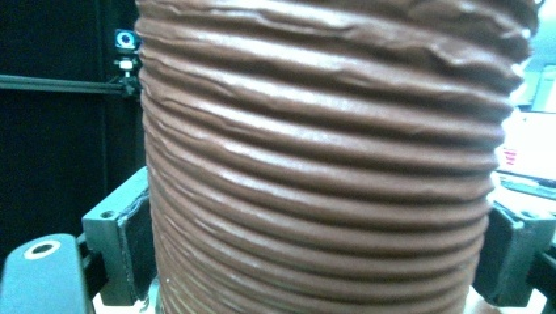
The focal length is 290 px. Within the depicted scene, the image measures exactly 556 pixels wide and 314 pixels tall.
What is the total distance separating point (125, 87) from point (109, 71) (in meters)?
0.086

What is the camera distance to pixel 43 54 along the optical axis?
3.231 ft

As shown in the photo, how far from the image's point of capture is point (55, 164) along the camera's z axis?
1.080 m

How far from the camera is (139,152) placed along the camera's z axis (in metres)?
1.371

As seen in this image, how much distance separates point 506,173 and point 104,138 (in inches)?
82.17

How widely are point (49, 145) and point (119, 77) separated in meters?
0.380

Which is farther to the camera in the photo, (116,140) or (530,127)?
(530,127)

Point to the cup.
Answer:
(321, 151)

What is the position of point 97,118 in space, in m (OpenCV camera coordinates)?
(-0.749, -0.160, 1.180)

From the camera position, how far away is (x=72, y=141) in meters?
1.117

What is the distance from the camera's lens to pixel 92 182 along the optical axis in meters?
1.224

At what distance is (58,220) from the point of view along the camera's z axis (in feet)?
3.691

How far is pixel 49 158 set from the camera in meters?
1.055

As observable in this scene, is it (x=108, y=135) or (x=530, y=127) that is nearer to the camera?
(x=108, y=135)

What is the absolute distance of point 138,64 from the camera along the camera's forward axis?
121.5cm

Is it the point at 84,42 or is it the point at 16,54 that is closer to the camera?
the point at 16,54

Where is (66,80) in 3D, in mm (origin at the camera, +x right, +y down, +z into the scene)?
(-785, -284, 1051)

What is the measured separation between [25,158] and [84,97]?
297 millimetres
